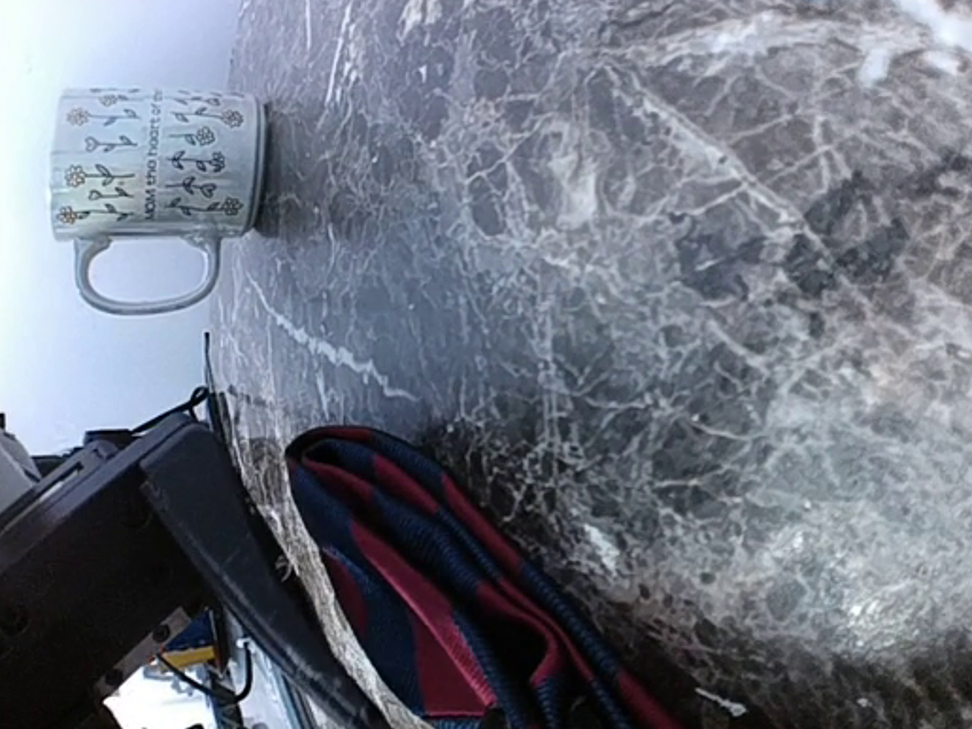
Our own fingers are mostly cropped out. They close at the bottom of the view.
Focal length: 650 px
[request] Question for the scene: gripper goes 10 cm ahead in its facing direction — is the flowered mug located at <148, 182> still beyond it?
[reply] Yes
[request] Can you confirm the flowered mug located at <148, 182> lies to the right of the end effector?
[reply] No
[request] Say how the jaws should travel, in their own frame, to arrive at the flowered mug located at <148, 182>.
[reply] Left by 19.9 cm, up by 6.8 cm, forward by 23.5 cm
